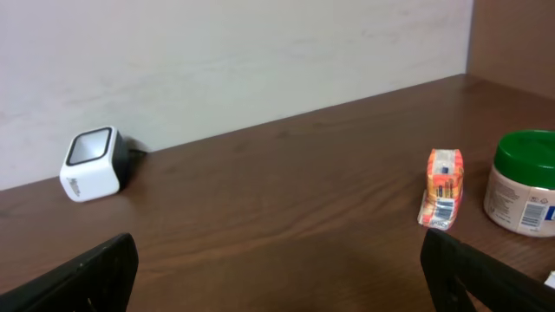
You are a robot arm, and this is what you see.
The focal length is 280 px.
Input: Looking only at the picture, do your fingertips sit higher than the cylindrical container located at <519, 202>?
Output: no
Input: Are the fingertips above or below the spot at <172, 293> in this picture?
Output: above
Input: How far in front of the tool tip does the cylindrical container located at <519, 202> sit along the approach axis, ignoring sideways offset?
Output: 14.9 centimeters
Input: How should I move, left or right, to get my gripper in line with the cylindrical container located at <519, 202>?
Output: right
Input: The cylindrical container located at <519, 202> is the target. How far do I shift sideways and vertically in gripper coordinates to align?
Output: 22.7 centimeters to the right / 7.7 centimeters down
